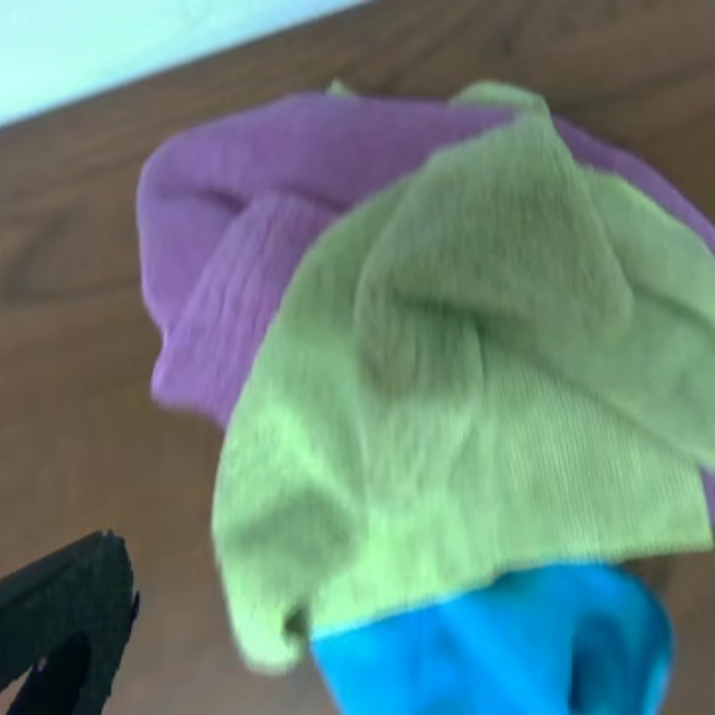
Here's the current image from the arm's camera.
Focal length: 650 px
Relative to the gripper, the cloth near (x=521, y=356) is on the right.
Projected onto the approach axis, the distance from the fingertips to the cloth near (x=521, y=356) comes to 133mm.
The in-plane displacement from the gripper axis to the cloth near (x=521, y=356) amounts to 28mm to the right and 23mm down.
